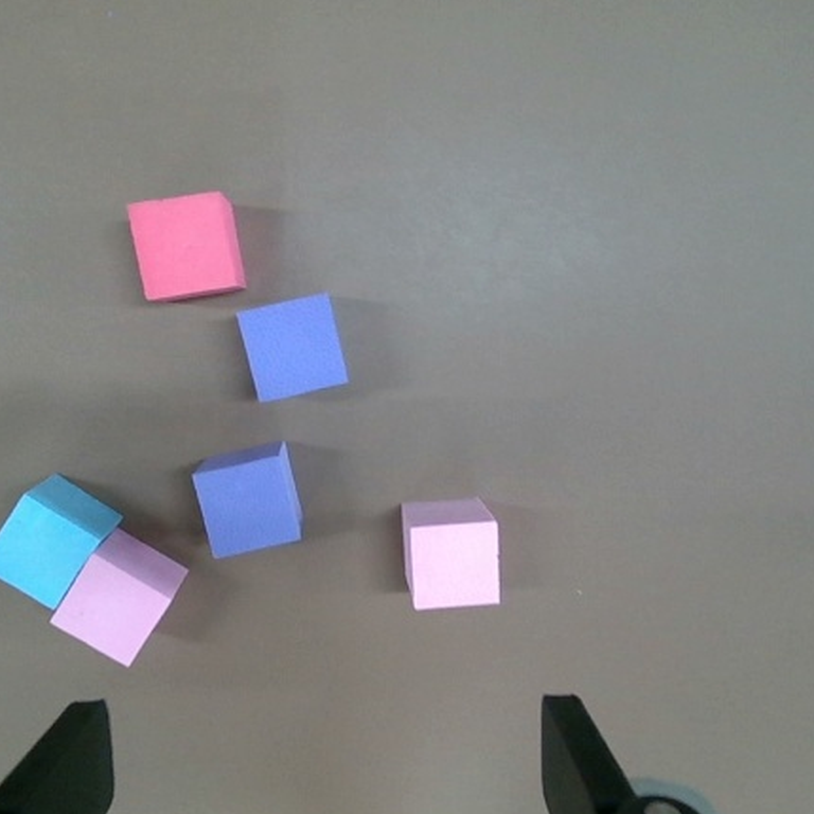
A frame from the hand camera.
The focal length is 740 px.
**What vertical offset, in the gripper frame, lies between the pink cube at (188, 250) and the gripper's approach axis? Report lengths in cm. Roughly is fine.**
15 centimeters up.

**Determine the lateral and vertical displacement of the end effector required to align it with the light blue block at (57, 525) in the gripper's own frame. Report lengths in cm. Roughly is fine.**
20 centimeters left; 3 centimeters down.

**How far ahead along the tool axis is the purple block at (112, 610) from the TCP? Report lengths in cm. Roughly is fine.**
Around 33 centimeters.

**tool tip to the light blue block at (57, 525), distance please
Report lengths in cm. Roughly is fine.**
Around 39 centimeters.

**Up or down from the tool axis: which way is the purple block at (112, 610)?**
Down.

